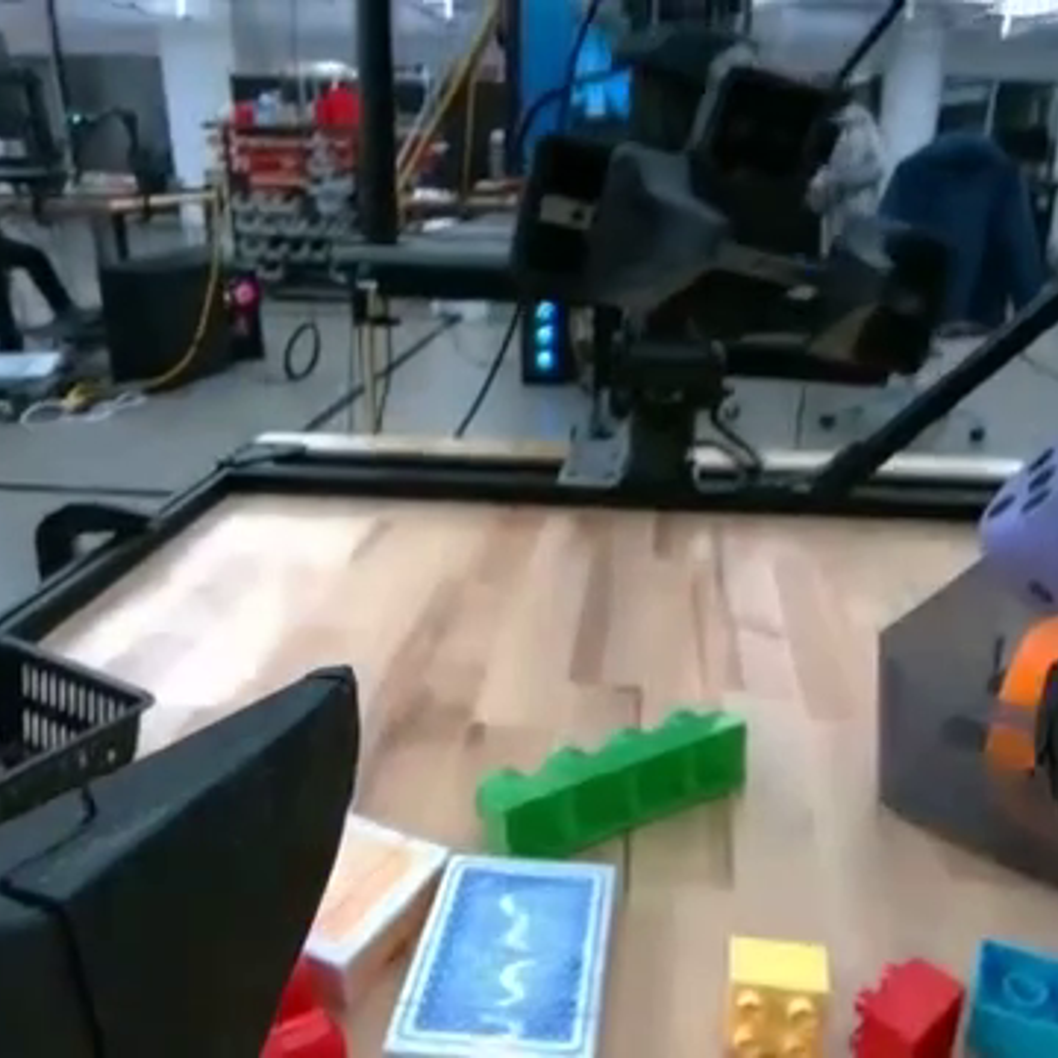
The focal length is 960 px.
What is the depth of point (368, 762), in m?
0.459
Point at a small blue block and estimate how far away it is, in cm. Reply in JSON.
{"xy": [1027, 1003], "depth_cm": 30.7}
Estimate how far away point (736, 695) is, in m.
0.524
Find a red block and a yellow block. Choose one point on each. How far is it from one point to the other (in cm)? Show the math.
Red block: pixel (909, 1009), depth ≈ 29.4 cm
Yellow block: pixel (777, 968), depth ≈ 30.7 cm
Difference across the image ≈ 4.0 cm
Depth difference = 30.7 - 29.4 = 1.3 cm
Straight-line distance = √(difference across the image² + depth difference²) = √(4.0² + 1.3²) = 4.2 cm
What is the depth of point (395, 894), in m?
0.353
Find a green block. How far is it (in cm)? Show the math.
Position in the image: (674, 765)
Edges: (603, 745), (631, 828)
Apparent size = √((631 - 603)² + (828 - 745)²) = 88 px
True size ≈ 3.9 cm
Distance from the camera = focal length × true size / apparent size = 960 × 3.9 / 88 = 42.5 cm
